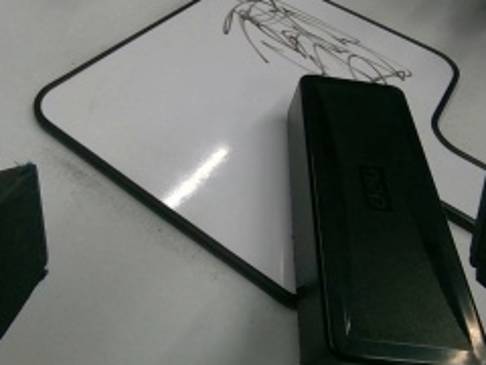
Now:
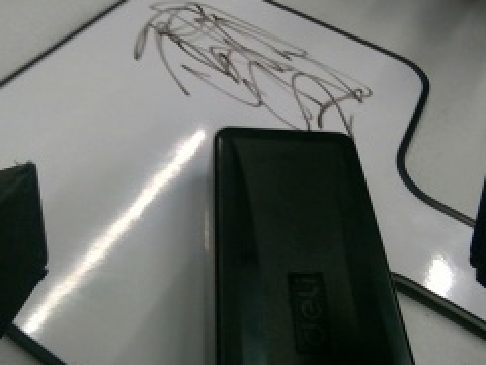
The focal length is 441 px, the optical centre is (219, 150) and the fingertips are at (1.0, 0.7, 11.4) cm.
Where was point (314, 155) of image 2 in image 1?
[376, 98]
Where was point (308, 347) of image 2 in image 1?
[375, 207]
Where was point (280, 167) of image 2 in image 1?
[350, 103]
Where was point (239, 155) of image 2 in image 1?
[320, 92]
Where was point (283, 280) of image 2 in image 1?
[355, 168]
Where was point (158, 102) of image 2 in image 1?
[244, 65]
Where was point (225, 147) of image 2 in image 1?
[308, 86]
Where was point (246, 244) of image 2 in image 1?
[327, 145]
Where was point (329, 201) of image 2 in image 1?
[386, 127]
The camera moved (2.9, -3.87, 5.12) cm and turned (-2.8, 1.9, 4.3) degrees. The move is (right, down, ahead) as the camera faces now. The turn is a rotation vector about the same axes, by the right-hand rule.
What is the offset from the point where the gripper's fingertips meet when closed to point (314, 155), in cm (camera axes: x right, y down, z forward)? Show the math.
Match in image 1: (376, 98)
Lens distortion: small
Corrected for the turn = (376, 98) rotated by (2.8, -1.9, -4.3) degrees = (356, 66)
Shift in y = 66 - 155 = -89 px
Pixels from centre = 66 - 150 = -84 px
Depth = (focal length * move down - pixels from centre * move ahead) / shift = (441 * (-3.87) - (-84) * 5.12) / (-89) = (-1706.67 - (-430.08)) / (-89) = -1276.59 / (-89) = 14.3 cm
Right of the camera = (x - centre x) * depth / focal length = (314 - 219) * 14.3 / 441 = 3.1 cm
Down from the camera = (y - centre y) * depth / focal length = (155 - 150) * 14.3 / 441 = 0.2 cm
From the fingertips = (right, down, depth) - fingertips = (3.1, 0.2, 14.3) - (1.0, 0.7, 11.4) = (2.1, -0.5, 2.9) cm
Between the fingers? no
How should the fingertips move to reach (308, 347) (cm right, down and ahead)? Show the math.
Match in image 1: (375, 207)
Lens distortion: small
Corrected for the turn = (375, 207) rotated by (2.8, -1.9, -4.3) degrees = (361, 174)
Shift in y = 174 - 347 = -173 px
Pixels from centre = 174 - 150 = 24 px
Depth = (focal length * move down - pixels from centre * move ahead) / shift = (441 * (-3.87) - 24 * 5.12) / (-173) = (-1706.67 - 122.88) / (-173) = -1829.55 / (-173) = 10.6 cm
Right of the camera = (x - centre x) * depth / focal length = (308 - 219) * 10.6 / 441 = 2.1 cm
Down from the camera = (y - centre y) * depth / focal length = (347 - 150) * 10.6 / 441 = 4.7 cm
From the fingertips = (right, down, depth) - fingertips = (2.1, 4.7, 10.6) - (1.0, 0.7, 11.4) = (1.1, 4.0, -0.8) cm
Between the fingers? no
